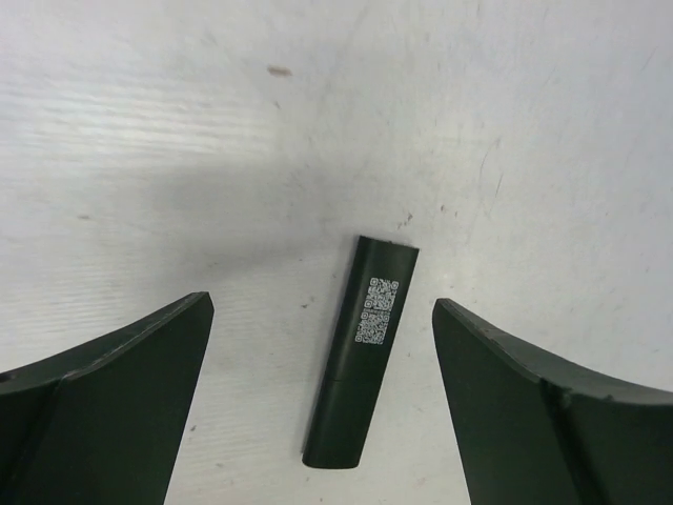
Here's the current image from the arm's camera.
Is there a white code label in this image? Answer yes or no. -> yes
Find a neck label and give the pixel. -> not in view
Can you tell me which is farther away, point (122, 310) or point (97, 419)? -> point (122, 310)
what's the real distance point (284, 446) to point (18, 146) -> 22.2 cm
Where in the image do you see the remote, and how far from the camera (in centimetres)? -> (360, 368), 25.6 cm
